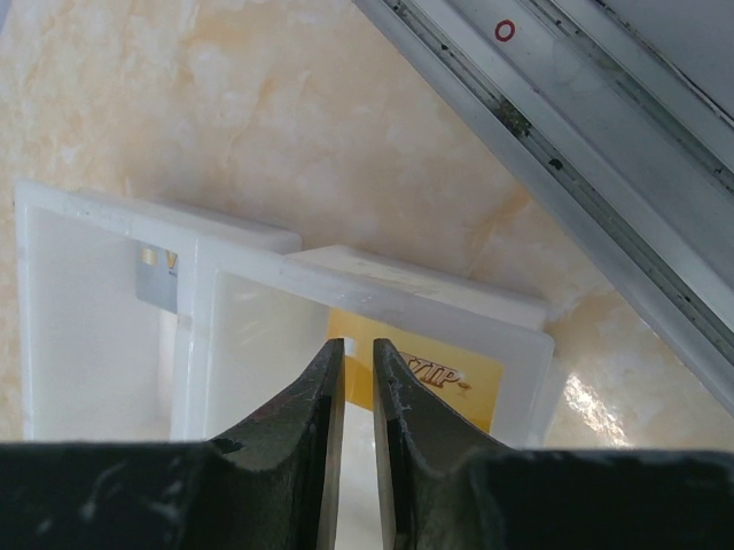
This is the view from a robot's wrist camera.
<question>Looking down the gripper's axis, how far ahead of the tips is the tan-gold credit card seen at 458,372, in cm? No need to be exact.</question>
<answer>The tan-gold credit card seen at 458,372 is 2 cm ahead.</answer>
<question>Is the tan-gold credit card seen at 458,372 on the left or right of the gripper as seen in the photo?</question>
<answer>I'd say right.</answer>
